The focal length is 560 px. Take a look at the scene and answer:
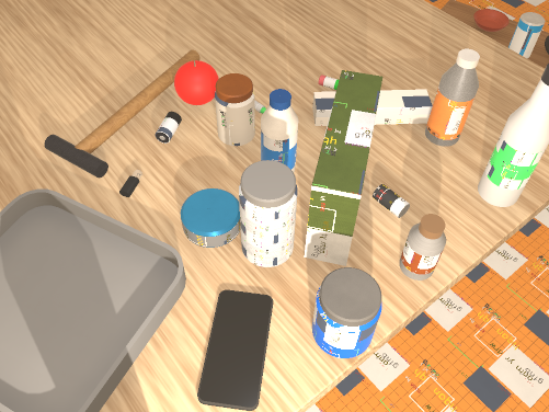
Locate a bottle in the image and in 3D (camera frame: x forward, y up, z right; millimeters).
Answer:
(524,139), at (733, 86, 325)

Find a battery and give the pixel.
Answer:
[390,201]

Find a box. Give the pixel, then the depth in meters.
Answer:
[342,168], 0.674 meters

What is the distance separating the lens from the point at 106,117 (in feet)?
3.096

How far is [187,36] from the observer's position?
3.574 ft

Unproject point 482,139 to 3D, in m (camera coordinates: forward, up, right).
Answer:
(0.925, 0.109, 0.342)

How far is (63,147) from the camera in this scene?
0.864 meters

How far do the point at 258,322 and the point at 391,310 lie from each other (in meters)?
0.173

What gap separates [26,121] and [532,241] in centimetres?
155.9

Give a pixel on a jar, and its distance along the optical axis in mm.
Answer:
[267, 213], 666 mm

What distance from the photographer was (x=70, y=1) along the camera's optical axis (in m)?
1.160

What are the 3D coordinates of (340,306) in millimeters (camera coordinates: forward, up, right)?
(624, -110, 72)

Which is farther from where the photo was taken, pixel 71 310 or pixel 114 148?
pixel 114 148

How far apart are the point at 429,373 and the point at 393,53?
915 millimetres

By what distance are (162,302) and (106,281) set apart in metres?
0.102

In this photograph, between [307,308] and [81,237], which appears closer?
[307,308]

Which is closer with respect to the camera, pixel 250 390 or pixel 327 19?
pixel 250 390

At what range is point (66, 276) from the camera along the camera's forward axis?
749 millimetres

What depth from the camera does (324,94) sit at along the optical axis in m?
0.933

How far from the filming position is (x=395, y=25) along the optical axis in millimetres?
1122

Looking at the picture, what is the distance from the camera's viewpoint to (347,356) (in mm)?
679
